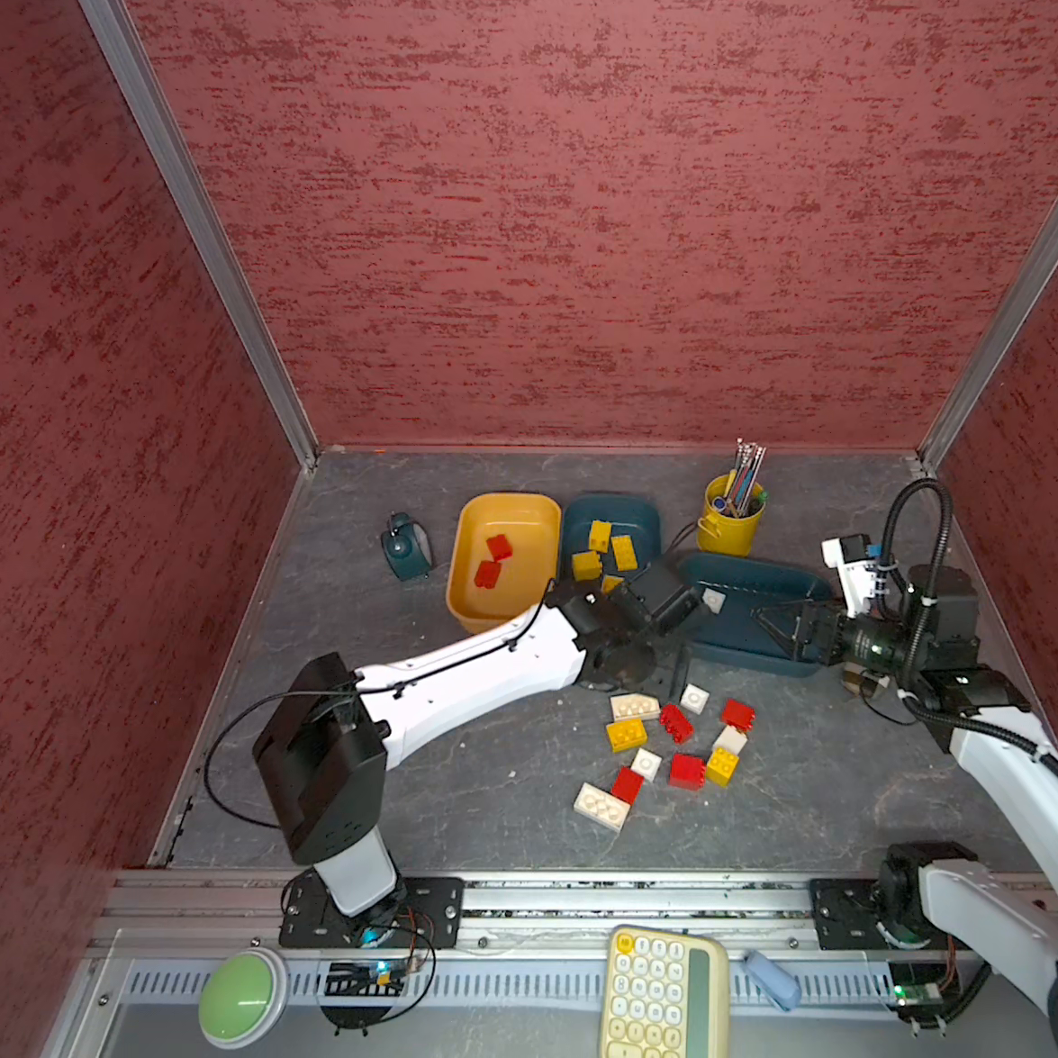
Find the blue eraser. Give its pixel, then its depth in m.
(770, 974), 0.695 m
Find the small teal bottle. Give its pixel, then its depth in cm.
(408, 543), 100.6 cm
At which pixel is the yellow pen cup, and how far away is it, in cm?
(728, 525), 101.9 cm
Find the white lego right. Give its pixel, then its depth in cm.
(731, 738), 88.3 cm
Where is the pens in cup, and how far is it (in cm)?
(750, 458), 101.0 cm
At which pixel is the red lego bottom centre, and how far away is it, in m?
(627, 784), 0.842 m
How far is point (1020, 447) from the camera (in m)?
1.042
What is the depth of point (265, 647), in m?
0.979
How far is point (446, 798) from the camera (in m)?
0.840
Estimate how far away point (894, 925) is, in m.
0.688
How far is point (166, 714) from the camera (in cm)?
86.8
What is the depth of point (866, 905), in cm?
75.4
